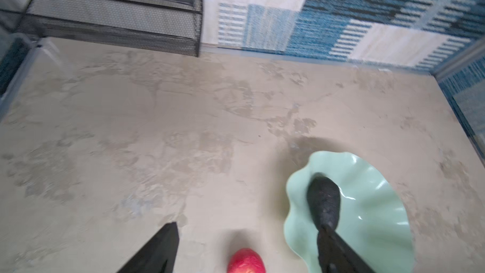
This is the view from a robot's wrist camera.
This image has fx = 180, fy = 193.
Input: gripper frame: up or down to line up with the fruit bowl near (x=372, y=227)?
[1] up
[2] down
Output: [2] down
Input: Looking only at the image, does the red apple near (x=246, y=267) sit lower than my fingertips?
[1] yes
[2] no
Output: [1] yes
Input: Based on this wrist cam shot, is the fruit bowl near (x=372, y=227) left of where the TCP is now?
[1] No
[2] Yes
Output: [1] No
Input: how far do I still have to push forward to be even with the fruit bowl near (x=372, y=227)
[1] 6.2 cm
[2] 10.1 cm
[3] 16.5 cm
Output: [3] 16.5 cm
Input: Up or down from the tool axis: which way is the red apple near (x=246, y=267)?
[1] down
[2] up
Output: [1] down
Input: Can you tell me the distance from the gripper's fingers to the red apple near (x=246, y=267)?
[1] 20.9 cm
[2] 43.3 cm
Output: [1] 20.9 cm
